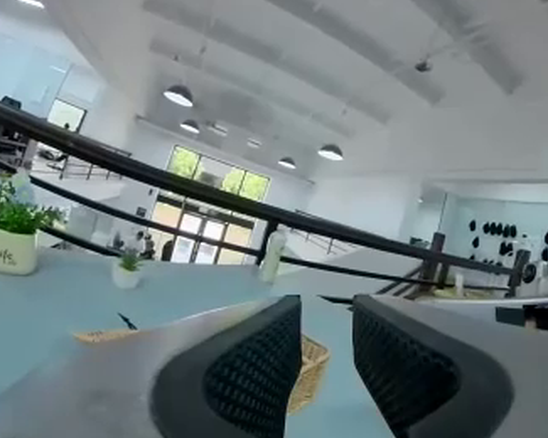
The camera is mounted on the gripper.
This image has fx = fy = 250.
**Question:** Compute the depth of the spot at pixel (255,46) in camera coordinates. A rough figure will do.
**Answer:** 4.0 m

**Question:** which of the spot at pixel (420,354) and the spot at pixel (363,339) does the camera see from farther away
**Answer:** the spot at pixel (363,339)

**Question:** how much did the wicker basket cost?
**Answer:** can't tell from the photo

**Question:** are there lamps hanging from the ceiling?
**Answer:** yes, there are

**Question:** Which has the larger distance to the camera, the spot at pixel (393,113) or the point located at (311,369)?
**Answer:** the spot at pixel (393,113)

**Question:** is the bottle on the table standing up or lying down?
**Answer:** it's standing upright.

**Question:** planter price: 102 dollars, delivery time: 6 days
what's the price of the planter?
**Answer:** 102 dollars

